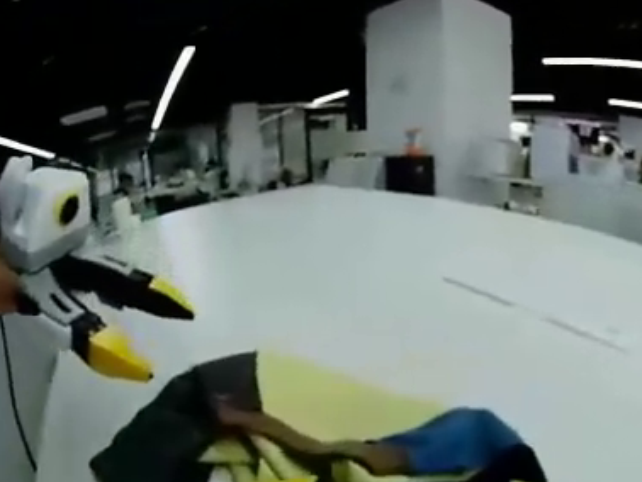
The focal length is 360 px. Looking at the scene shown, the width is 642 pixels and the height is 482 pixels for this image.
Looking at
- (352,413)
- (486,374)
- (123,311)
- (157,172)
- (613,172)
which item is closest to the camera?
(352,413)

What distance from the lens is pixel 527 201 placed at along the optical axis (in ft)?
9.42

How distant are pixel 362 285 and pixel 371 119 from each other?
3.07m

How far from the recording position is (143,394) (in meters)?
0.31

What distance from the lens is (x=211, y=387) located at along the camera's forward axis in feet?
0.78

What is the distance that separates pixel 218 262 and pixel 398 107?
8.908 feet

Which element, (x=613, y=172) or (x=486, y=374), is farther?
(x=613, y=172)

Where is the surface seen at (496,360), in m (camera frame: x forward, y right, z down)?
(0.298, 0.165, 0.111)

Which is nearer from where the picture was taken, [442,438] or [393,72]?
[442,438]

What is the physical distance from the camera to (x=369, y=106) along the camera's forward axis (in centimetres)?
329.7

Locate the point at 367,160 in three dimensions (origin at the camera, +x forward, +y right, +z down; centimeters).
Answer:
(174.4, 21.5, -40.1)

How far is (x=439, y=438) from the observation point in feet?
0.55

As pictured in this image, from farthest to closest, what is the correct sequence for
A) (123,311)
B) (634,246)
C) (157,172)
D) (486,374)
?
1. (157,172)
2. (634,246)
3. (123,311)
4. (486,374)

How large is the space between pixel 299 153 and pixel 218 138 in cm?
142.8

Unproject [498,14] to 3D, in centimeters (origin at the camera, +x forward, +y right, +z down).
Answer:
(267.0, 146.5, -229.2)

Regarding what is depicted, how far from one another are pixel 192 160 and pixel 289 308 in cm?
562.3

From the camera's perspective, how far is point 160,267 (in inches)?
29.77

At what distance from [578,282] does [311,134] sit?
19.645 feet

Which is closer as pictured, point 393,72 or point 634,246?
point 634,246

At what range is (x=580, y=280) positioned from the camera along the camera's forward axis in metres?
0.47

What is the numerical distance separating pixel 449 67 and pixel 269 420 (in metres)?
3.00

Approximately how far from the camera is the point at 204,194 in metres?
5.27

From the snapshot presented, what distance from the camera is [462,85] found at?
2.66 meters
